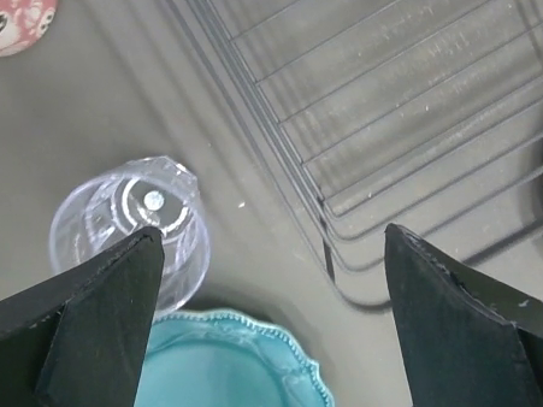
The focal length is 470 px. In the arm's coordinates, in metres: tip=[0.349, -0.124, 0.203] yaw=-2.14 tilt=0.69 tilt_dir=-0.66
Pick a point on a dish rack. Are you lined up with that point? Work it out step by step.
Dish rack: pixel (408, 40)
Where the gripper would land if lowered vertically: (257, 155)
Error right in the picture: about 0.105 m
Error up in the picture: about 0.078 m
Picture right, in the arm's axes = (cos(yaw), sin(yaw)) = (cos(-2.14), sin(-2.14)) = (-0.539, -0.842)
Picture up, in the arm's axes = (-sin(yaw), cos(yaw)) = (0.842, -0.539)
Move = error right * picture right + error up * picture up = 0.105 * (-0.539, -0.842) + 0.078 * (0.842, -0.539) = (0.009, -0.130) m
New position = tip + move = (0.349, -0.124) + (0.009, -0.130) = (0.358, -0.254) m
Length of the move = sqrt(0.009^2 + (-0.130)^2) = 0.130 m
Lined up (within 0.02 m)? 0.130 >= 0.02, so no
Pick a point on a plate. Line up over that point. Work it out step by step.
Plate: pixel (231, 393)
Where the gripper would land if lowered vertically: (257, 155)
Error right in the picture: about -0.022 m
Error up in the picture: about -0.188 m
Picture right, in the arm's axes = (cos(yaw), sin(yaw)) = (cos(-2.14), sin(-2.14)) = (-0.539, -0.842)
Picture up, in the arm's axes = (-sin(yaw), cos(yaw)) = (0.842, -0.539)
Move = error right * picture right + error up * picture up = -0.022 * (-0.539, -0.842) + (-0.188) * (0.842, -0.539) = (-0.146, 0.120) m
New position = tip + move = (0.349, -0.124) + (-0.146, 0.120) = (0.203, -0.004) m
Length of the move = sqrt((-0.146)^2 + 0.120^2) = 0.189 m
Lined up to begin with (within 0.02 m)? 0.189 >= 0.02, so no
